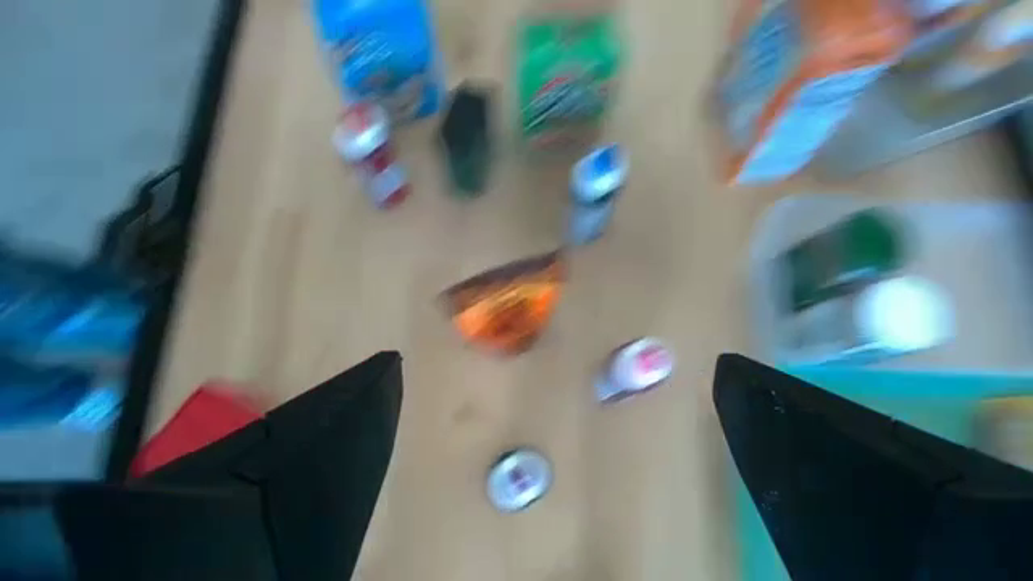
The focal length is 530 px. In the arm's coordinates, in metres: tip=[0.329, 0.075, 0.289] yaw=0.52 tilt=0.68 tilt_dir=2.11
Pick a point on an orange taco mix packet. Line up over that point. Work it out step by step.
Orange taco mix packet: at (501, 304)
Spot straight below the gripper: (536, 438)
Offset right in the picture: about -0.023 m
Offset up in the picture: about 0.080 m
Picture right, in the arm's axes = (cos(yaw), sin(yaw)) = (cos(0.52), sin(0.52)) = (0.868, 0.497)
Picture up, in the arm's axes = (-sin(yaw), cos(yaw)) = (-0.497, 0.868)
Move = offset right * picture right + offset up * picture up = -0.023 * (0.868, 0.497) + 0.080 * (-0.497, 0.868) = (-0.060, 0.058) m
Target = tip + move = (0.329, 0.075) + (-0.060, 0.058) = (0.269, 0.133) m
Distance to move = sqrt((-0.060)^2 + 0.058^2) = 0.083 m
Lined up already (within 0.02 m)? 0.083 >= 0.02, so no
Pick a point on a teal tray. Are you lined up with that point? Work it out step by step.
Teal tray: at (930, 401)
Spot straight below the gripper: (536, 438)
Offset right in the picture: about 0.305 m
Offset up in the picture: about 0.026 m
Picture right, in the arm's axes = (cos(yaw), sin(yaw)) = (cos(0.52), sin(0.52)) = (0.868, 0.497)
Picture up, in the arm's axes = (-sin(yaw), cos(yaw)) = (-0.497, 0.868)
Move = offset right * picture right + offset up * picture up = 0.305 * (0.868, 0.497) + 0.026 * (-0.497, 0.868) = (0.252, 0.174) m
Target = tip + move = (0.329, 0.075) + (0.252, 0.174) = (0.581, 0.249) m
Distance to move = sqrt(0.252^2 + 0.174^2) = 0.306 m
Lined up (within 0.02 m)? 0.306 >= 0.02, so no
